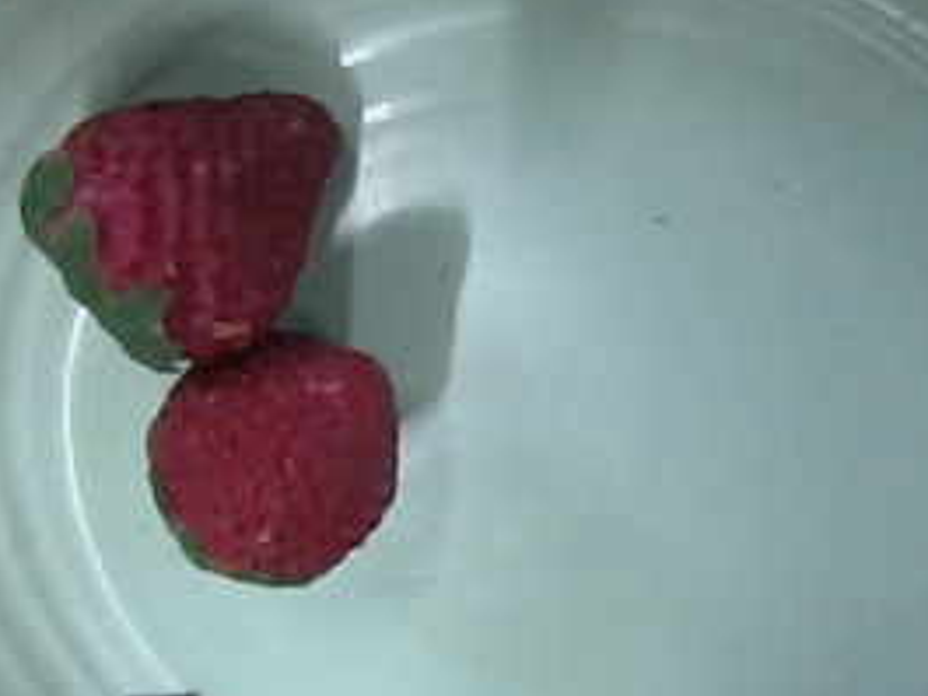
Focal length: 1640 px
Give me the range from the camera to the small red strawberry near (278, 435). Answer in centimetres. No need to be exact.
20 cm.
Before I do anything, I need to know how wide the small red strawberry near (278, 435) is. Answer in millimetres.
The small red strawberry near (278, 435): about 30 mm.
